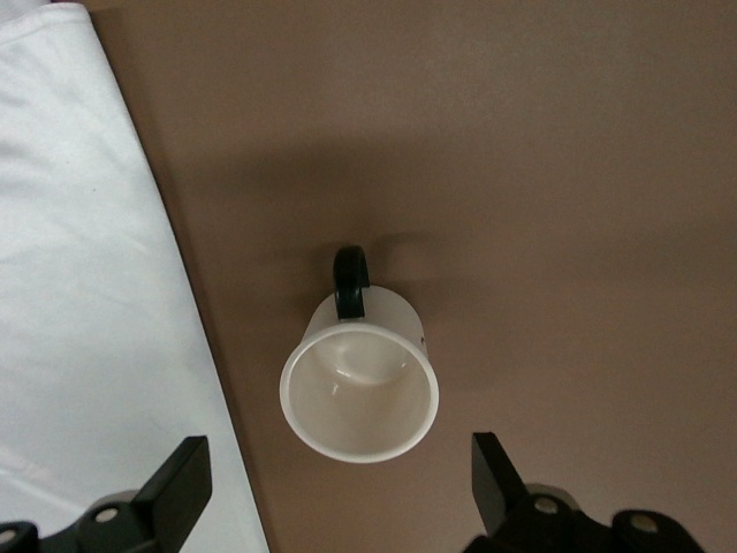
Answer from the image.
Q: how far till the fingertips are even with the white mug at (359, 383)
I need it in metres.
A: It's 0.188 metres.
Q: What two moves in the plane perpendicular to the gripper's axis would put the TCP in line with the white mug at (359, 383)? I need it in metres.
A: In the tool frame, pointing the fingers straight at the white mug at (359, 383) calls for a shift of 0.004 metres to the right and 0.046 metres down.
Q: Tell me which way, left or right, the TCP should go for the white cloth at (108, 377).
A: Left for the white cloth at (108, 377).
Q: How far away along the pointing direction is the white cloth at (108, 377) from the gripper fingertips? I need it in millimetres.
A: The white cloth at (108, 377): 202 millimetres.
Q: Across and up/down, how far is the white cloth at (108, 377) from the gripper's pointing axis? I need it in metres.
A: Move the gripper 0.206 metres to the left and 0.046 metres down.
